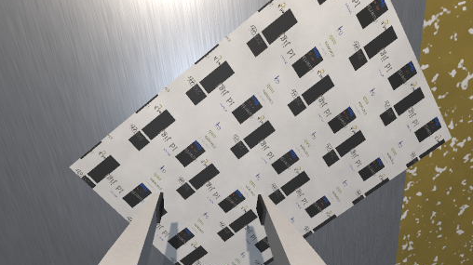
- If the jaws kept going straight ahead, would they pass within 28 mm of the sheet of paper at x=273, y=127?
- no
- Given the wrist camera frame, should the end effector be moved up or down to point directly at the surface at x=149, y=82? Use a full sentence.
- To be aimed dead at the surface at x=149, y=82, I should move in my camera view up.
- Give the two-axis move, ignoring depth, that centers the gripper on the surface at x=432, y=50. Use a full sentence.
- The sideways and vertical offset from the gripper's axis to the surface at x=432, y=50 is 196 mm to the right and 87 mm up.
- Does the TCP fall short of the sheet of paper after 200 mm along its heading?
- no
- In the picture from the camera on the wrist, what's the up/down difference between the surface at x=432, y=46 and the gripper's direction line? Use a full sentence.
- Aligning the fingers with the surface at x=432, y=46, as seen in the wrist camera, takes a vertical move of 90 mm up.
